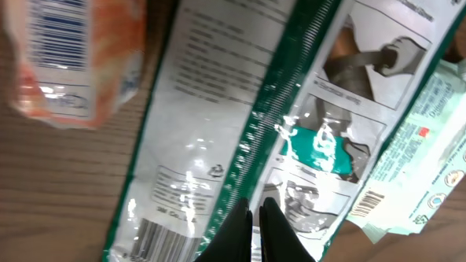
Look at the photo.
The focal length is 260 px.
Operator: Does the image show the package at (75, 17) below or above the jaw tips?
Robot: The package at (75, 17) appears above the jaw tips in the image.
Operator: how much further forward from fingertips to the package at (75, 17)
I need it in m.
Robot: The package at (75, 17): 0.008 m.
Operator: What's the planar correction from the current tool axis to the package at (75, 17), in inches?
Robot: It's 2.0 in left and 2.6 in up in the gripper's frame.
